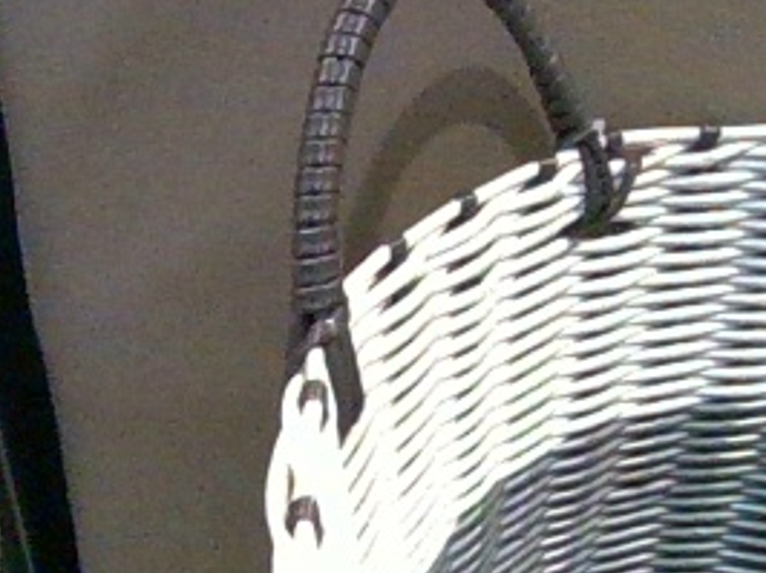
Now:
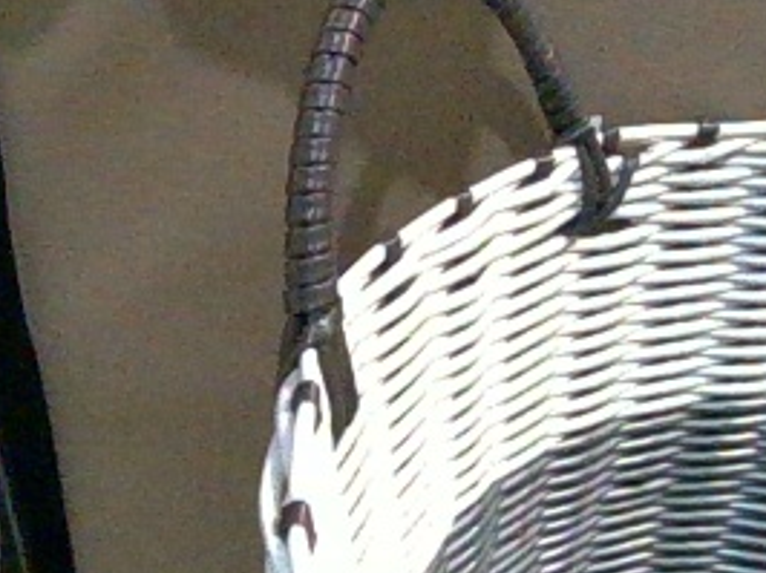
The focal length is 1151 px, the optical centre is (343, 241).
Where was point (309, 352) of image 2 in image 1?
[315, 351]
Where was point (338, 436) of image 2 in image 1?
[344, 434]
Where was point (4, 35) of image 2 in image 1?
[12, 37]
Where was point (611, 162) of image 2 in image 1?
[614, 165]
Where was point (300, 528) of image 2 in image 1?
[308, 523]
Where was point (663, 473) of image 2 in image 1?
[666, 474]
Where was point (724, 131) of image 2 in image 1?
[726, 134]
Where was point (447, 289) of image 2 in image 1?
[452, 290]
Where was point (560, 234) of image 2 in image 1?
[563, 236]
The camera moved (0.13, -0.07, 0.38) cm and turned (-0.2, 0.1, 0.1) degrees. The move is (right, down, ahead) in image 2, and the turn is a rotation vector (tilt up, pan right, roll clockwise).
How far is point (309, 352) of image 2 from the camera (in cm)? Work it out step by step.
Same point in image 1: (315, 351)
Lens distortion: small
Without the rotation = (315, 351) rotated by (0.2, -0.1, -0.1) degrees = (313, 347)
Disparity in y = 347 - 352 = -5 px, too small to triangulate
Estimated depth ≈ 26.4 cm
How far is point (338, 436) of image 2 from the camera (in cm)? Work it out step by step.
Same point in image 1: (344, 434)
Lens distortion: small
Without the rotation = (344, 434) rotated by (0.2, -0.1, -0.1) degrees = (342, 430)
Disparity in y = 430 - 436 = -6 px, too small to triangulate
Estimated depth ≈ 26.9 cm
